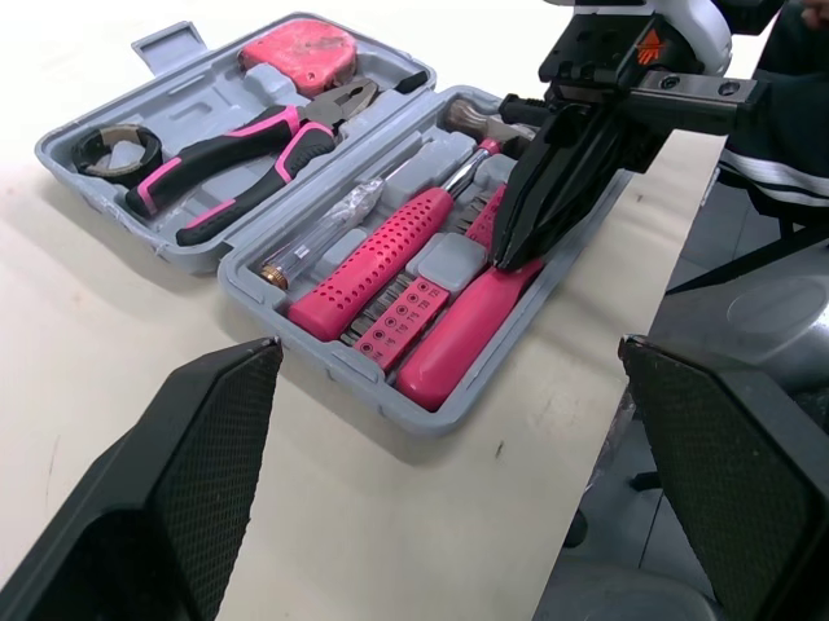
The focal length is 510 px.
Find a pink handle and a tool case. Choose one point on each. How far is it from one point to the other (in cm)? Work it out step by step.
Pink handle: at (444, 356), depth: about 19.3 cm
Tool case: at (200, 96), depth: about 29.7 cm
Offset across the image: about 19.7 cm
Depth offset = 29.7 - 19.3 = 10.4 cm
Total distance = sqrt(offset across the image^2 + depth offset^2) = sqrt(19.7^2 + 10.4^2) = 22.3 cm
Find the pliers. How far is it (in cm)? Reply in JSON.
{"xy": [303, 130], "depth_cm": 26.8}
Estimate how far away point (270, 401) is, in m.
0.096
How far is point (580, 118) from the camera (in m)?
0.197
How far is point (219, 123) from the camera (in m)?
0.281
